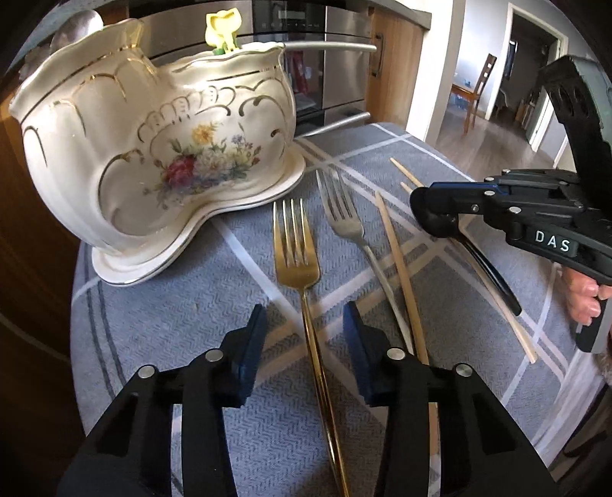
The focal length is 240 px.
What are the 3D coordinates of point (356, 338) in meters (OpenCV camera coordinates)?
(0.021, 0.036, 0.094)

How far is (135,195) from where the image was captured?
0.291ft

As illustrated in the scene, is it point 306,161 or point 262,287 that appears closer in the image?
point 262,287

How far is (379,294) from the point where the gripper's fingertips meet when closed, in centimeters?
4.6

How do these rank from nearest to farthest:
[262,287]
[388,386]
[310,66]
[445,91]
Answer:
1. [388,386]
2. [262,287]
3. [310,66]
4. [445,91]

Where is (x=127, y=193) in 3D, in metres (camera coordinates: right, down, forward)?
(-0.083, -0.027, 0.084)

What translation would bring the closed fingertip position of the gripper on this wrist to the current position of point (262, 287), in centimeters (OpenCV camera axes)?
(-2.6, -1.4, 0.9)

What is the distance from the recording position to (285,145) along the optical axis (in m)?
0.140

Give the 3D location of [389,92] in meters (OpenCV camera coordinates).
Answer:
(0.302, -0.577, 0.667)

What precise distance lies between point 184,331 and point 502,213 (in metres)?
0.190

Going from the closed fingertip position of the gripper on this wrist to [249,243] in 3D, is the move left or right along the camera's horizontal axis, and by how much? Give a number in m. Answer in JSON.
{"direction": "left", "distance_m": 0.039}

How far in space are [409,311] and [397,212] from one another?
85 mm

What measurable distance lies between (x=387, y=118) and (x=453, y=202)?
832 millimetres

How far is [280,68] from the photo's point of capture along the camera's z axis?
0.107 metres

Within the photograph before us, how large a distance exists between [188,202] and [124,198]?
0.049 metres

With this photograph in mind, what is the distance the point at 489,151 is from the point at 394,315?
7.203 ft

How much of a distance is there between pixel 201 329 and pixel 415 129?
116.7 centimetres

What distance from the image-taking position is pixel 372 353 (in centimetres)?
8.0

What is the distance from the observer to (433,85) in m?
0.708

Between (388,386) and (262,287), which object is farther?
(262,287)

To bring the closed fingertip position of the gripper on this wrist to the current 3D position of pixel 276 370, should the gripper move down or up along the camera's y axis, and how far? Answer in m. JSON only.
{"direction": "down", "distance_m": 0.026}

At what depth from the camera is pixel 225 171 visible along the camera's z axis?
0.126m

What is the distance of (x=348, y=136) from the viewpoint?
25.5cm

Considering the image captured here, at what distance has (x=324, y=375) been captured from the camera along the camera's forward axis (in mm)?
108

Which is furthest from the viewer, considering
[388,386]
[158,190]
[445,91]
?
[445,91]

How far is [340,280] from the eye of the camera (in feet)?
0.471
